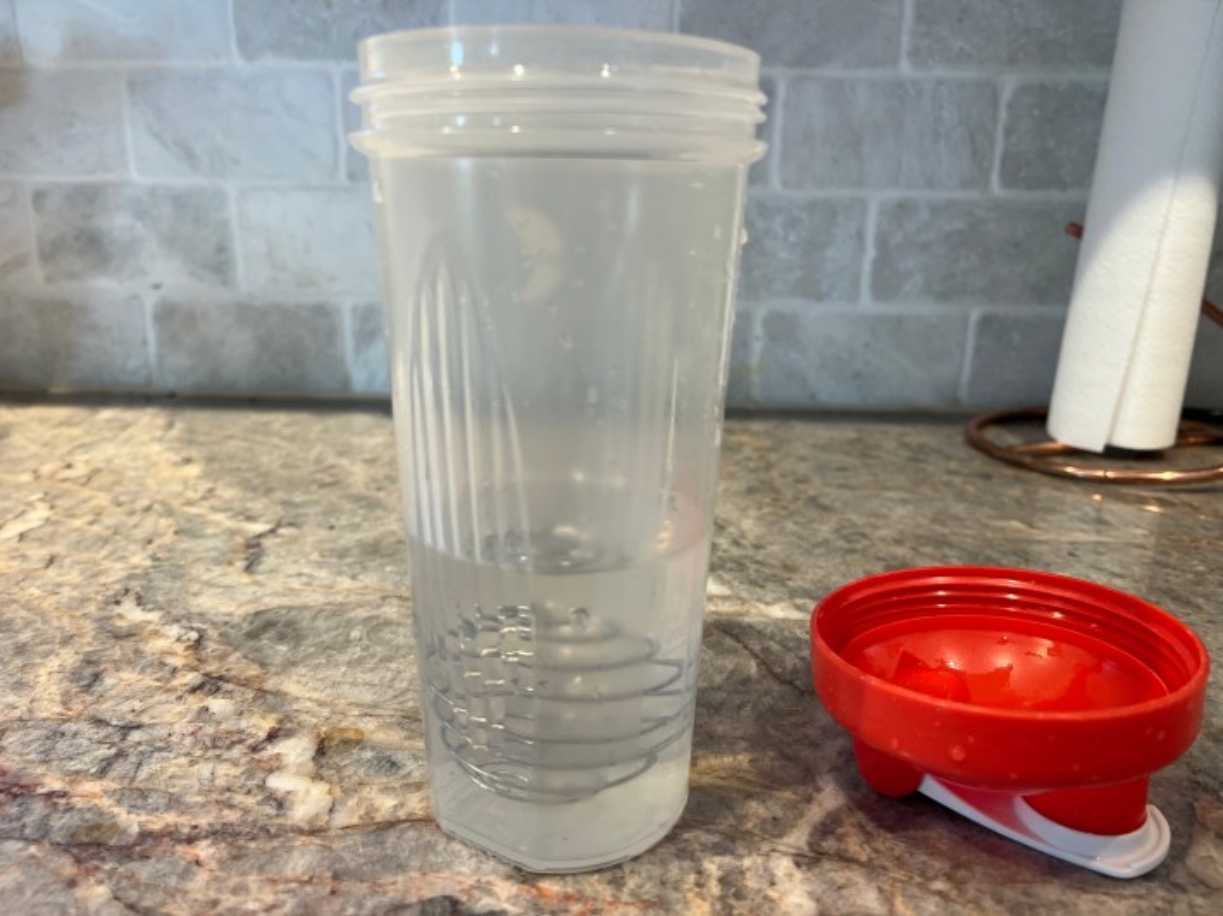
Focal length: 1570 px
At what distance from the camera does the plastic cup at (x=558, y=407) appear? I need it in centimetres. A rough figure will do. Around 36 cm.
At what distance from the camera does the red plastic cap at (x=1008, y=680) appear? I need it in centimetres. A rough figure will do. Around 41 cm.
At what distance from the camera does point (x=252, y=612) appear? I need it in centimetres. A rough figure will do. Around 51 cm.
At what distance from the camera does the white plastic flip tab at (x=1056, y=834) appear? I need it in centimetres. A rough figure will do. Around 38 cm.
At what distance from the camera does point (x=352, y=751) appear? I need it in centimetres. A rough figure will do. Around 42 cm.
